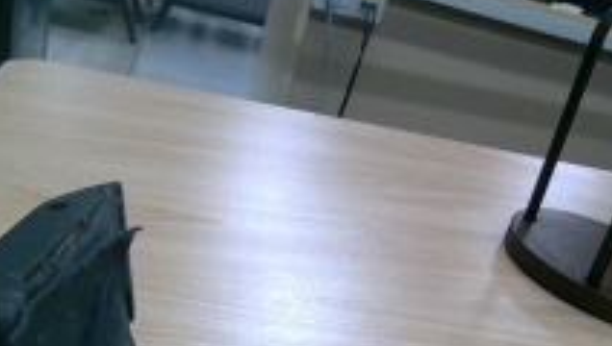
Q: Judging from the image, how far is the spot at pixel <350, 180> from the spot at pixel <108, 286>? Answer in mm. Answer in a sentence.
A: They're about 284 mm apart.
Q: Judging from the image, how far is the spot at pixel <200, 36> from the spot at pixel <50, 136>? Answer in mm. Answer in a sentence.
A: They're about 3437 mm apart.
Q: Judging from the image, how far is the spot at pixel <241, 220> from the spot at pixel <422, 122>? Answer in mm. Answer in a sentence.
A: They're about 1431 mm apart.
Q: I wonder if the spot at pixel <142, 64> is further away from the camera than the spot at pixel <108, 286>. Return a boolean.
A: True
